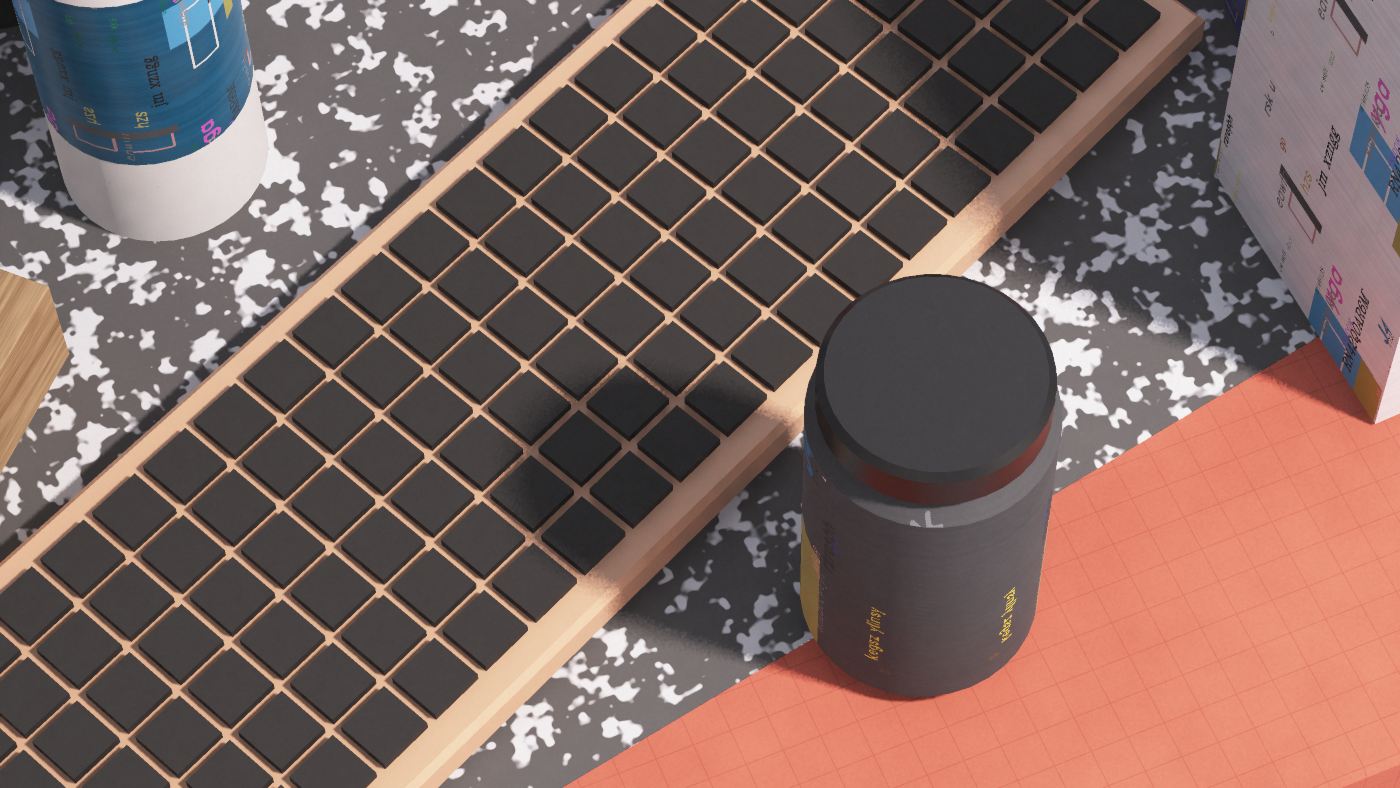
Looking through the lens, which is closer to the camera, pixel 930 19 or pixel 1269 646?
pixel 1269 646

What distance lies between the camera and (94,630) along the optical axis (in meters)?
1.03

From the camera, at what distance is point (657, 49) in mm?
1118

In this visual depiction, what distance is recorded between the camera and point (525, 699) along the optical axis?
3.384 ft

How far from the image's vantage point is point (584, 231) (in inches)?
42.97

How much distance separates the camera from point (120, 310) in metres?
1.10

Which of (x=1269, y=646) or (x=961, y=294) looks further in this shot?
(x=1269, y=646)

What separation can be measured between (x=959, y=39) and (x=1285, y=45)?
0.12 m

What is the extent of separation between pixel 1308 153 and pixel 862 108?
0.14 metres

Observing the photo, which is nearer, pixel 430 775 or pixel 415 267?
pixel 430 775

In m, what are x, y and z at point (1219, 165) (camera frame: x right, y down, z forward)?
(0.149, -0.065, 1.108)

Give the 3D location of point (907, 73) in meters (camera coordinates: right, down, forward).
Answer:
(0.060, -0.092, 1.113)

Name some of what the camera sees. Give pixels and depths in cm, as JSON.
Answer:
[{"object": "keyboard", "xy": [533, 384], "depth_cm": 106.4}]

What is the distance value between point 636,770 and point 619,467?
3.30 inches

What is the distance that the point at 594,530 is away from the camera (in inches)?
40.99

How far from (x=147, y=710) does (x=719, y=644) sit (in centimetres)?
15.3

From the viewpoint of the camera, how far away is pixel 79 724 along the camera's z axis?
1.01 m

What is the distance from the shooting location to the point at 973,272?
110.0 centimetres
